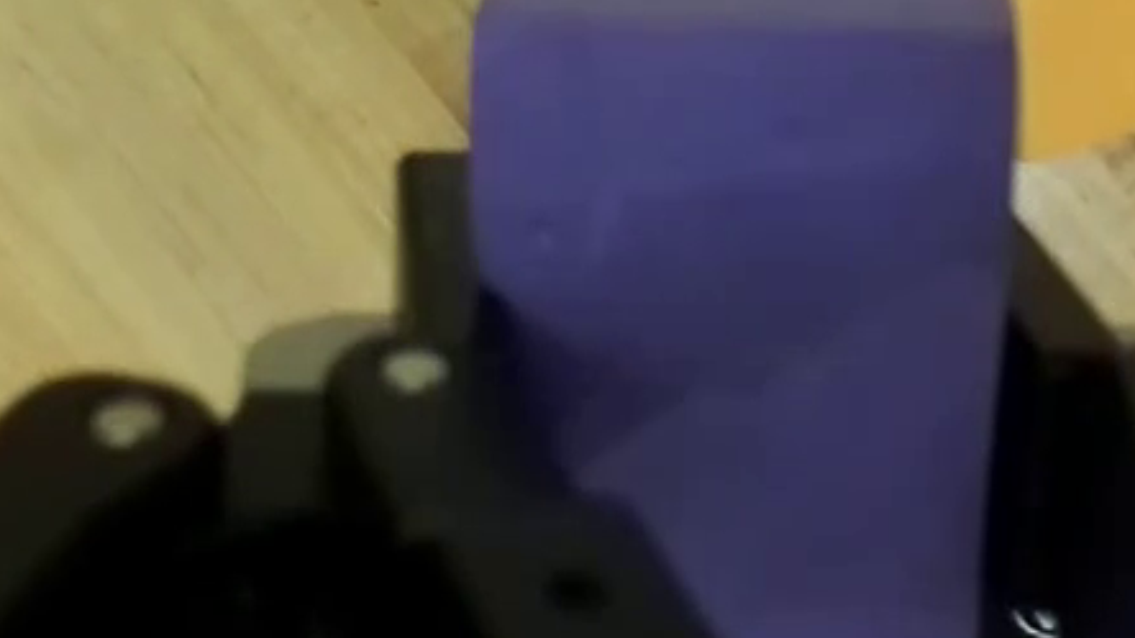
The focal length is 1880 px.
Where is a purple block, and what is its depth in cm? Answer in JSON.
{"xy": [749, 29], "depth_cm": 13.3}
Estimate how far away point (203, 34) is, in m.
0.418
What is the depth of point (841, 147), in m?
0.133
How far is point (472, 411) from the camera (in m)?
0.121
